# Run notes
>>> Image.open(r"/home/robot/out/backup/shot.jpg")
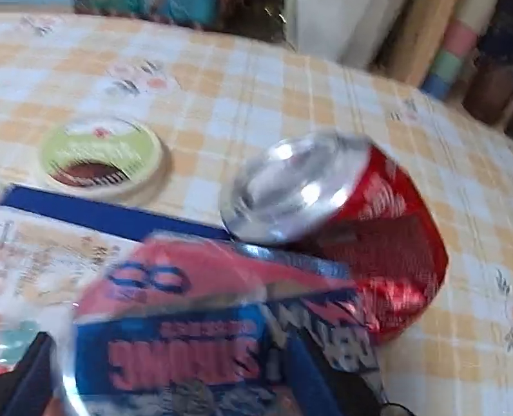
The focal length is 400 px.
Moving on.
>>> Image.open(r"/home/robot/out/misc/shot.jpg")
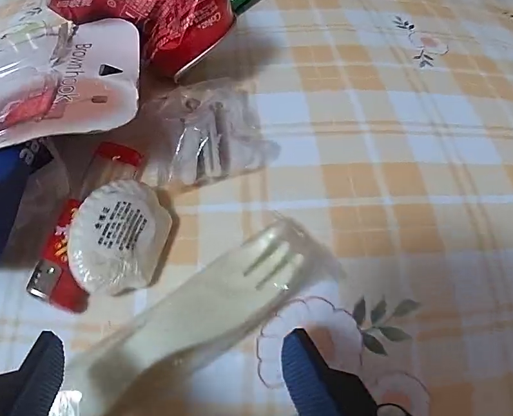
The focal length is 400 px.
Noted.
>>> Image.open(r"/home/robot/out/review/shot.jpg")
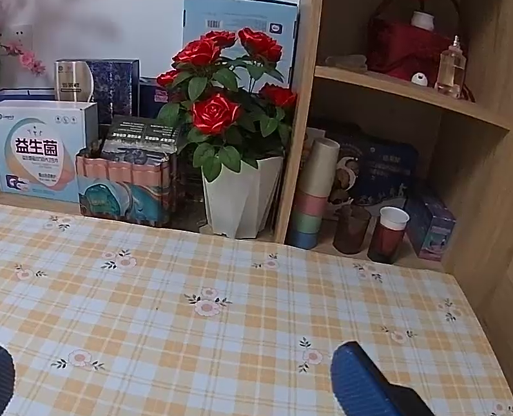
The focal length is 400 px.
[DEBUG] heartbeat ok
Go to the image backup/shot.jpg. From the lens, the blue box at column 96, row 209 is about 16.5cm away.
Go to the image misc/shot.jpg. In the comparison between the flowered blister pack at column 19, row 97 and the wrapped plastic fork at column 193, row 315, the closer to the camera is the wrapped plastic fork.
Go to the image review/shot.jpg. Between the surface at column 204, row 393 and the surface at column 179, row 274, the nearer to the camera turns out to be the surface at column 204, row 393.
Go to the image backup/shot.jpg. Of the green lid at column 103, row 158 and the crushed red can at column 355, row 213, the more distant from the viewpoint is the green lid.
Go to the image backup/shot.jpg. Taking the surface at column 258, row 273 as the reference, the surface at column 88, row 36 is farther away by 24.3cm.
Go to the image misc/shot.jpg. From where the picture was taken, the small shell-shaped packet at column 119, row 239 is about 14.5cm away.
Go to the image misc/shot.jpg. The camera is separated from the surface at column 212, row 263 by 14.3cm.
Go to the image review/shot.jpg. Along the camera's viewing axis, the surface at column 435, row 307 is 69.1cm out.
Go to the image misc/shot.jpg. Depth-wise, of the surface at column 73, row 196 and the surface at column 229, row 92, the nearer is the surface at column 73, row 196.
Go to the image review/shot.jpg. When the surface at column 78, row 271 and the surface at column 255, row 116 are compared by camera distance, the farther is the surface at column 255, row 116.
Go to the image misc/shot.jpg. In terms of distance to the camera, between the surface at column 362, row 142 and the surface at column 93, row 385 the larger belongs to the surface at column 362, row 142.
